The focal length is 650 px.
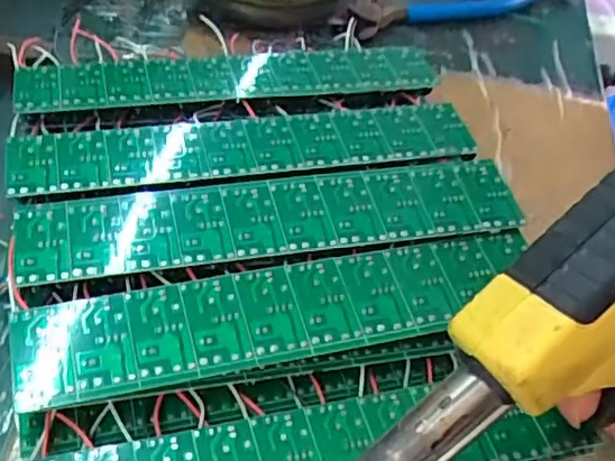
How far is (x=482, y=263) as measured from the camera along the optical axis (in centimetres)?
26.9

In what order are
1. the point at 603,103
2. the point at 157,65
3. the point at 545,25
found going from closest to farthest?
the point at 157,65
the point at 603,103
the point at 545,25

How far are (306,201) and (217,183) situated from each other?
3.8cm

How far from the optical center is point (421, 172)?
29.0cm

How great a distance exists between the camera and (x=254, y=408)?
9.19 inches

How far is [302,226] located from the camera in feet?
0.856

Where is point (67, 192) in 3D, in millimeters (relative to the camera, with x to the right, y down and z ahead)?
(-95, -15, 252)

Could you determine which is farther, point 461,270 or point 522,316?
point 461,270

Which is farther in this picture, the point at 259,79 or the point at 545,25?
the point at 545,25

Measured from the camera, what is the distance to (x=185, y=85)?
0.308m

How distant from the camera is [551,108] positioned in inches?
16.34

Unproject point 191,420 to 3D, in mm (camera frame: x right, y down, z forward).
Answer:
(-43, 70, 232)

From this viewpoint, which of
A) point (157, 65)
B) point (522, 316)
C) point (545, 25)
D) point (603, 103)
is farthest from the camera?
point (545, 25)

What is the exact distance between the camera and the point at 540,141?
1.310 feet

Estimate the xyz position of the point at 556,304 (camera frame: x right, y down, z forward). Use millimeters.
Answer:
(60, 19, 167)

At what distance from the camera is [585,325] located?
0.539ft

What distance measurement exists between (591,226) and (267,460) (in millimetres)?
123

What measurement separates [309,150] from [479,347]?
142mm

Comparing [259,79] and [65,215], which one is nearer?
[65,215]

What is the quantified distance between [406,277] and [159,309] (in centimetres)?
9.6

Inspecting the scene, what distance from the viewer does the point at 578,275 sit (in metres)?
0.168

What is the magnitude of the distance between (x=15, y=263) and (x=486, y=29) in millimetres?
363

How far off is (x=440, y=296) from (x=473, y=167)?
0.071 metres
